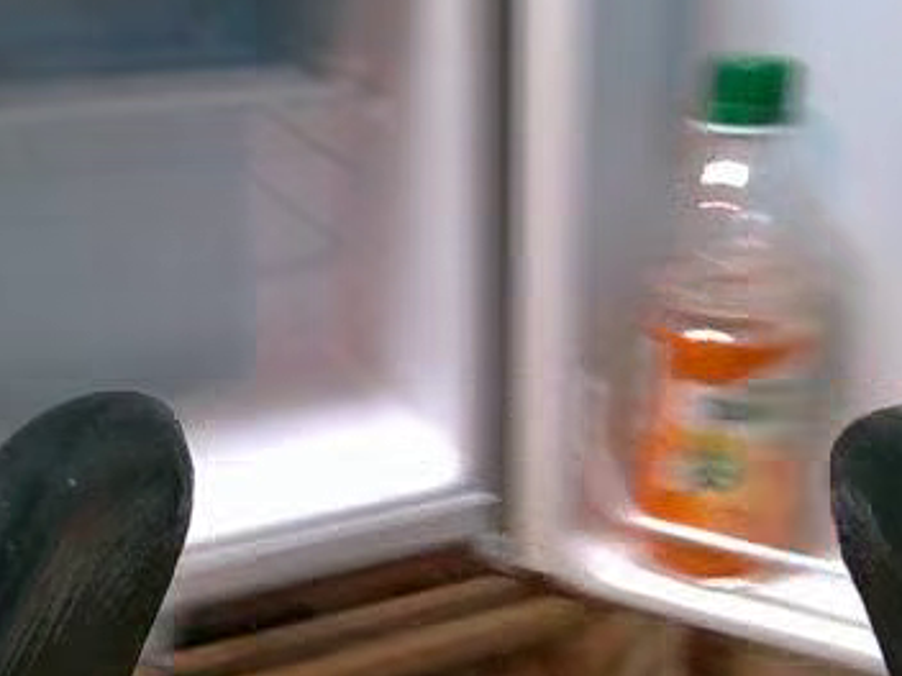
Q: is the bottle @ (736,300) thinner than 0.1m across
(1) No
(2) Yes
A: (2)
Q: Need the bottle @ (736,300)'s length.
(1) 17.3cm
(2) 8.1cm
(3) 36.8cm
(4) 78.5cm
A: (1)
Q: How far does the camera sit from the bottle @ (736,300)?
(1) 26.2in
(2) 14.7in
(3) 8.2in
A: (2)
